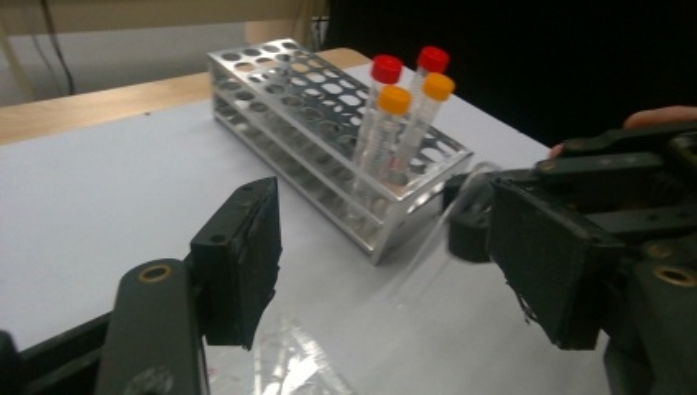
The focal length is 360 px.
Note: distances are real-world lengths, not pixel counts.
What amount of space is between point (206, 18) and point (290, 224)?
1.51 metres

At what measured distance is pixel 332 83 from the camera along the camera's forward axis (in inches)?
13.33

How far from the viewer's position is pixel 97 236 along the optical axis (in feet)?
0.85

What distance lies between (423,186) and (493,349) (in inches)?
4.87

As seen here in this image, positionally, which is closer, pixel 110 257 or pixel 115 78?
pixel 110 257

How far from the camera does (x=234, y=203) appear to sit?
0.09m

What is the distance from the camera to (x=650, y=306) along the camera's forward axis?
0.180ft

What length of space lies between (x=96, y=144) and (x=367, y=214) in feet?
0.86

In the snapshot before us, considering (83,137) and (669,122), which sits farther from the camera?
(83,137)

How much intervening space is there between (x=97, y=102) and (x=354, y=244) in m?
0.34

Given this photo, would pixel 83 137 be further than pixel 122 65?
No

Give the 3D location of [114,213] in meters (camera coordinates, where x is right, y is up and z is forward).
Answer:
(-0.182, -0.012, 0.275)

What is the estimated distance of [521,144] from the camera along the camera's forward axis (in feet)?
1.56

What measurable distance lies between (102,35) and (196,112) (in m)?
2.21

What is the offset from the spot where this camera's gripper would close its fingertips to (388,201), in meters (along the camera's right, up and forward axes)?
(0.019, -0.001, 0.142)

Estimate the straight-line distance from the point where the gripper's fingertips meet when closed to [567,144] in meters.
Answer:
0.11

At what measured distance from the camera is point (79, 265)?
0.24 metres

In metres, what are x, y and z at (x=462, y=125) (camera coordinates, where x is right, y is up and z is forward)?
(0.155, 0.097, 0.483)

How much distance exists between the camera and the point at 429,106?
0.838 ft

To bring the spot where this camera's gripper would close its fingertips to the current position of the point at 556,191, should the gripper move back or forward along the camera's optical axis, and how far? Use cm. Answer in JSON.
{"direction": "forward", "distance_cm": 4.7}

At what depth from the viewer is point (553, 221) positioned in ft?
0.25

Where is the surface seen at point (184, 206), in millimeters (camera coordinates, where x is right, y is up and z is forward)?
(-134, -7, 293)

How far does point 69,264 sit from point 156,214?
0.06 meters

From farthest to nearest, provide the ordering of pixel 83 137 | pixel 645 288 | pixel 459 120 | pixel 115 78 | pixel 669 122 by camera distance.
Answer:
1. pixel 115 78
2. pixel 459 120
3. pixel 83 137
4. pixel 669 122
5. pixel 645 288

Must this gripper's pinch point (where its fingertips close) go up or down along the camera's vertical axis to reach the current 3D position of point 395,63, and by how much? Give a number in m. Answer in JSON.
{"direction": "up", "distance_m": 0.092}

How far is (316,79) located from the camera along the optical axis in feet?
1.11

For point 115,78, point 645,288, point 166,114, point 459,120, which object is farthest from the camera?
point 115,78
